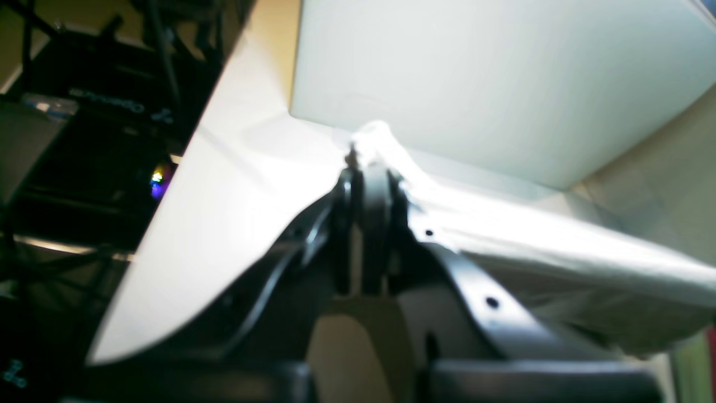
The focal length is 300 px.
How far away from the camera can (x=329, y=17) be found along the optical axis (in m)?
0.506

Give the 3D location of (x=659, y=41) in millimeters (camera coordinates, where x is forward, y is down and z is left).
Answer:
(494, -272, -492)

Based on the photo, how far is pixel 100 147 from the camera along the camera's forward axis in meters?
0.769

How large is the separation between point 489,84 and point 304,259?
60.6 centimetres

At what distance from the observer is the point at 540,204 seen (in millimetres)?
749

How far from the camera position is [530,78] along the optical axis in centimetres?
56.0

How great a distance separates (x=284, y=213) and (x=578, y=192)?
76.7 centimetres

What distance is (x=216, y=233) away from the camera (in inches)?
19.93

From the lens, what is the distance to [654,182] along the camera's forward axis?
2.410ft

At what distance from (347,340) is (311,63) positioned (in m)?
0.494

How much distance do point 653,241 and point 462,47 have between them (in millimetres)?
669

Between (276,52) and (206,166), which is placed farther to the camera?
(276,52)

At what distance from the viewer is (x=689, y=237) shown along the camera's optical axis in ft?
2.157

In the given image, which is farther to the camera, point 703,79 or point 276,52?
point 276,52

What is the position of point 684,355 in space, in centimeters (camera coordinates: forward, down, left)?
(61.1, 31.1, -66.1)

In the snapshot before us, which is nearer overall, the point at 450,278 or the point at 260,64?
the point at 450,278

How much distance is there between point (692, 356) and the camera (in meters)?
0.613

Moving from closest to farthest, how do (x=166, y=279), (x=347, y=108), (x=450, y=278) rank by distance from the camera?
(x=450, y=278), (x=166, y=279), (x=347, y=108)

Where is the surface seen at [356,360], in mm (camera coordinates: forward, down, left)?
(458, 234, 12)

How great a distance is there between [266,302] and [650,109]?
808 mm

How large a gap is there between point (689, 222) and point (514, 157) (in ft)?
1.312

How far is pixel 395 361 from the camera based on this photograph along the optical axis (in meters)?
0.471

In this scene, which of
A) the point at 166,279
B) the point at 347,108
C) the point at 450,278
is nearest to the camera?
the point at 450,278
